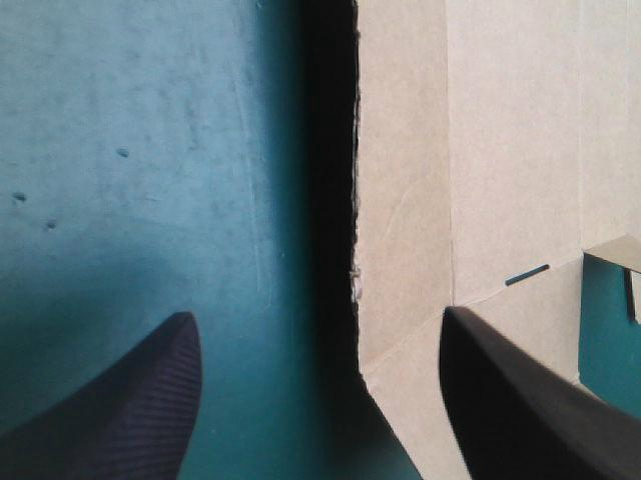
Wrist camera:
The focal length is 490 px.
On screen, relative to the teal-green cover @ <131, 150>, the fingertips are lower.
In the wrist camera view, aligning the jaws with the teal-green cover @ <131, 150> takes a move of 2.3 inches left and 1.4 inches up.
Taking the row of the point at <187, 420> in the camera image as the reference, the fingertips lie above it.
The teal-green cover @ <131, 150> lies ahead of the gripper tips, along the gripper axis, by 2.1 inches.
